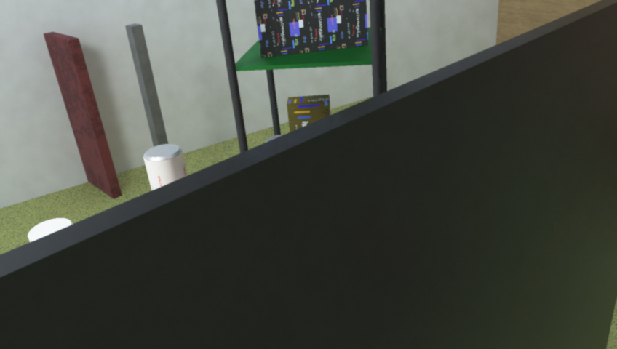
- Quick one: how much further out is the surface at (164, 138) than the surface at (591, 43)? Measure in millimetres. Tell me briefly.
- By about 1886 mm.
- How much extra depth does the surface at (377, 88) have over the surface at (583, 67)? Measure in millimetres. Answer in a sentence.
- The surface at (377, 88) is farther by 286 mm.
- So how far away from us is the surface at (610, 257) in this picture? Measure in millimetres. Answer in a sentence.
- It's 913 mm away.
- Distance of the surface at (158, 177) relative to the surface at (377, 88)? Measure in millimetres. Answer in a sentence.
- I get 400 mm.
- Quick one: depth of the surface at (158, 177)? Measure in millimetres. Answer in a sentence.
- The camera is 935 mm from the surface at (158, 177).
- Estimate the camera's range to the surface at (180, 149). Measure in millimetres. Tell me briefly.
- About 951 mm from the camera.
